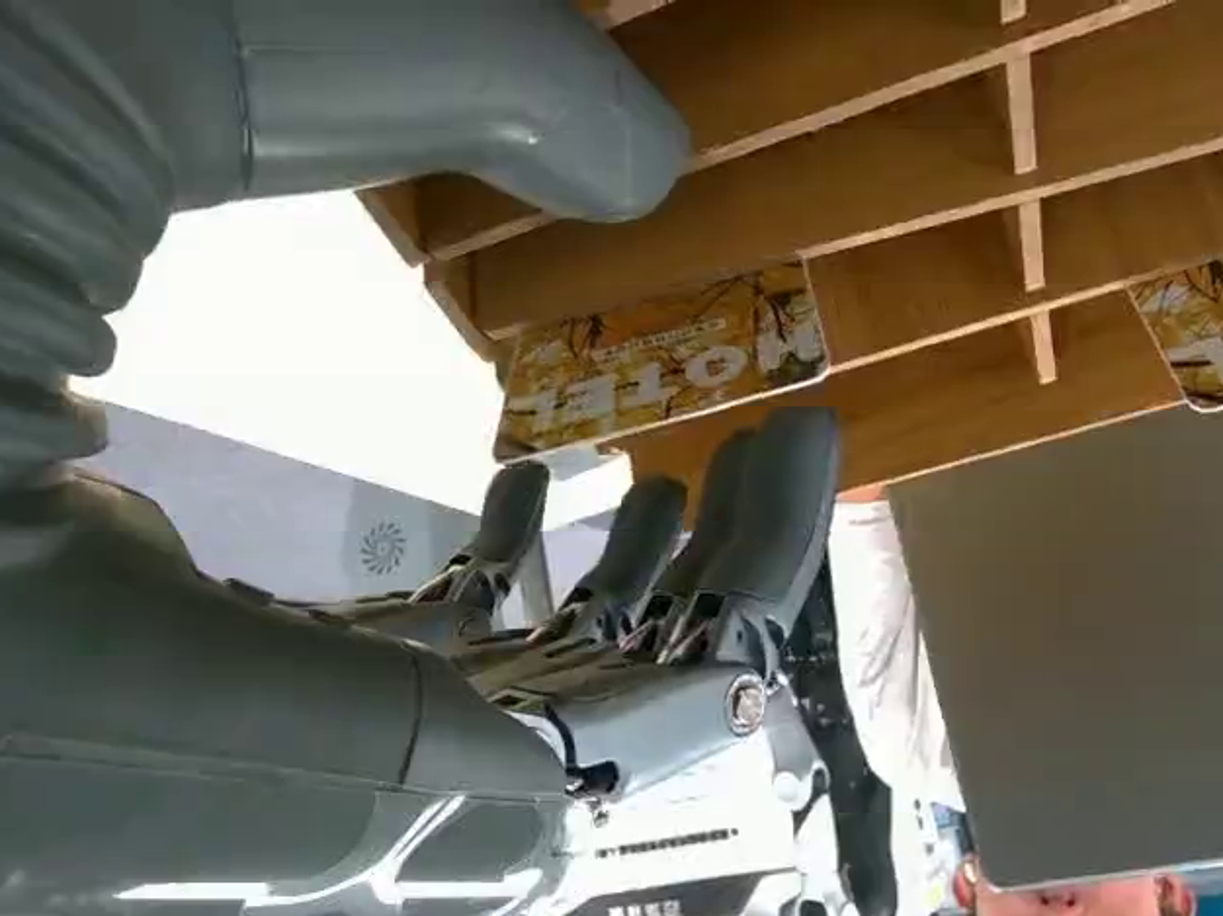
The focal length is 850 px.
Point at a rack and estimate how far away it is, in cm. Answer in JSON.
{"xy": [948, 135], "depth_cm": 14.2}
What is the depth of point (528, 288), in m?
0.157
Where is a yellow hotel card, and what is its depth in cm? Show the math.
Pixel: (667, 362)
Edges: (504, 401), (819, 317)
Size in the image = √((819 - 504)² + (401 - 317)²) = 326 px
True size ≈ 5.4 cm
Depth = focal length · true size / size in the image = 850 · 5.4 / 326 = 14.1 cm
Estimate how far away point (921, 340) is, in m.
0.162
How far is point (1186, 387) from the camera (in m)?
0.137
